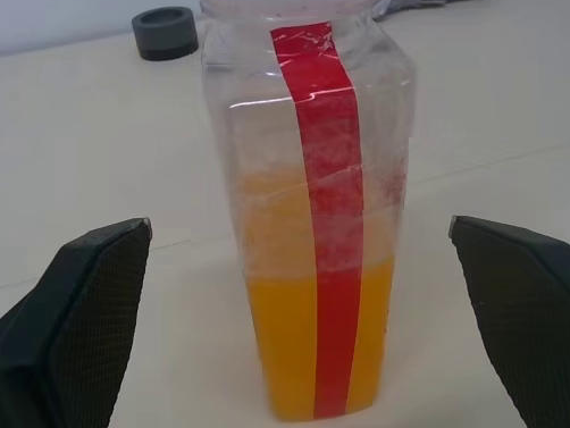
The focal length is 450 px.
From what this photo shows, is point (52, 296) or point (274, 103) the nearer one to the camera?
point (52, 296)

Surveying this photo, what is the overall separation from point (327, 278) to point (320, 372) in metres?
0.04

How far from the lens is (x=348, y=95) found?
93 mm

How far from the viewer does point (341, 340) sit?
13.6cm

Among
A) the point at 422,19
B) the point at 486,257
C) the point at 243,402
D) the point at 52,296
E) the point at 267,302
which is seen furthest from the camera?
the point at 422,19

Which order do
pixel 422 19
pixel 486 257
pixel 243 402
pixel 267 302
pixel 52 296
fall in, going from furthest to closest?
pixel 422 19 > pixel 243 402 > pixel 267 302 > pixel 486 257 > pixel 52 296

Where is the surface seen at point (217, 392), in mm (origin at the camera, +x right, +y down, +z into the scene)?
(-25, 66, 166)

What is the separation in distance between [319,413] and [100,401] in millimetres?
105

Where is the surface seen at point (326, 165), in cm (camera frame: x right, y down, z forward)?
(0.9, -1.1, 10.2)

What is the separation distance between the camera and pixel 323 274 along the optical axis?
0.388 ft

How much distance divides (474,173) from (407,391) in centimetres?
14.5

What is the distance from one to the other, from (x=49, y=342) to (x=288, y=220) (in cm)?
6.2

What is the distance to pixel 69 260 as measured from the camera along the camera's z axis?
7.2cm

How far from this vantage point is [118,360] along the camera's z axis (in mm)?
79

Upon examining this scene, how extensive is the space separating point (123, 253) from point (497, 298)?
7.2 cm

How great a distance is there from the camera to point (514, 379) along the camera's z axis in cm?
8.3

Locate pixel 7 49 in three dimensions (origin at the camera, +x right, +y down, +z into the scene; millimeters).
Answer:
(-300, -178, 458)

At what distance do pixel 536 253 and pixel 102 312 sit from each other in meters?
0.07

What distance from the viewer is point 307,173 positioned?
0.10m

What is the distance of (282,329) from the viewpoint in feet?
0.43

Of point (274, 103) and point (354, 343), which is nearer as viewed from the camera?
point (274, 103)

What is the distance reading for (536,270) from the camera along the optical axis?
75mm
